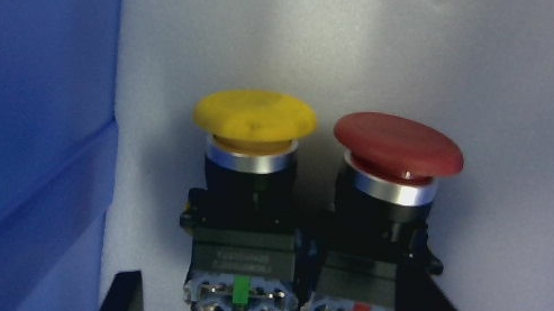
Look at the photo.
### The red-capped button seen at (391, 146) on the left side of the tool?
No

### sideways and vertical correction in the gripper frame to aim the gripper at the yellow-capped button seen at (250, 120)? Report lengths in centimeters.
Left by 0.5 cm; up by 5.1 cm

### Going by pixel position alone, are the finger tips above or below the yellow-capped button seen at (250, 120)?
Below

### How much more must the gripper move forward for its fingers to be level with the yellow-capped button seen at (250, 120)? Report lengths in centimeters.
0.7 cm

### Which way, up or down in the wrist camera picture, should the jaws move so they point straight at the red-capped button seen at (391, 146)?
Up

